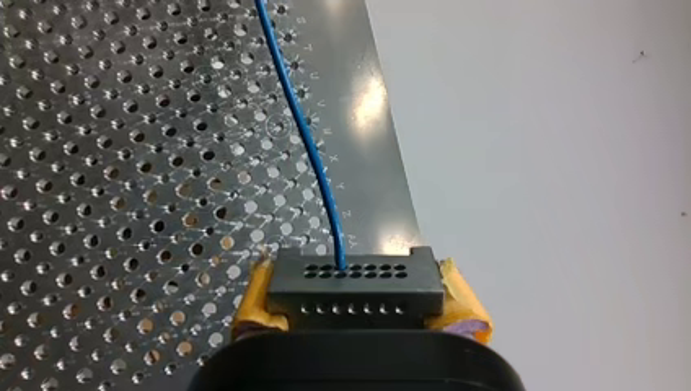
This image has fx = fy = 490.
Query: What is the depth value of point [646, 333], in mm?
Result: 404 mm
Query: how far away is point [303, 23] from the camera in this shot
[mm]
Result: 346 mm
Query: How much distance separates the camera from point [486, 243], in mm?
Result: 377 mm
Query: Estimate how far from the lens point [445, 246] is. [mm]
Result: 370 mm
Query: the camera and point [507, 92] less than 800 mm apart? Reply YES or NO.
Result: YES
